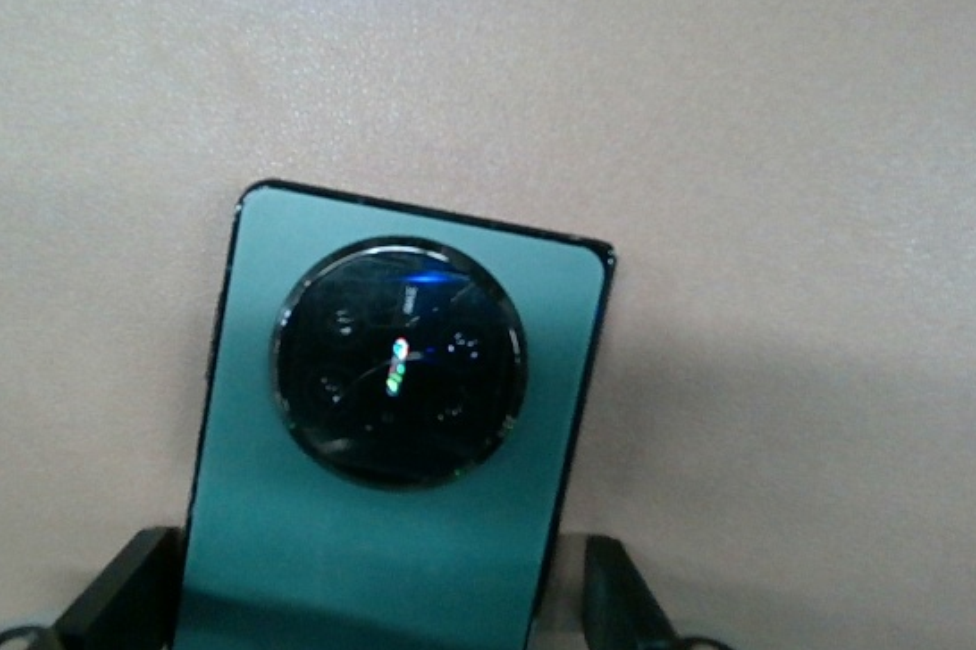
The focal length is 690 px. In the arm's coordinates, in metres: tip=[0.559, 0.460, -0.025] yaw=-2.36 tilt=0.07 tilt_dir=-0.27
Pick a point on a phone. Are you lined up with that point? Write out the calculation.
Phone: pixel (392, 475)
Going straight down, the gripper lands at: (386, 550)
Error right in the picture: about 0.006 m
Error up in the picture: about 0.030 m
Picture right, in the arm's axes = (cos(yaw), sin(yaw)) = (cos(-2.36), sin(-2.36)) = (-0.710, -0.704)
Picture up, in the arm's axes = (-sin(yaw), cos(yaw)) = (0.704, -0.710)
Move = error right * picture right + error up * picture up = 0.006 * (-0.710, -0.704) + 0.030 * (0.704, -0.710) = (0.017, -0.026) m
Target = tip + move = (0.559, 0.460) + (0.017, -0.026) = (0.576, 0.434) m
Distance to move = sqrt(0.017^2 + (-0.026)^2) = 0.031 m
Lined up (within 0.02 m)? 0.031 >= 0.02, so no
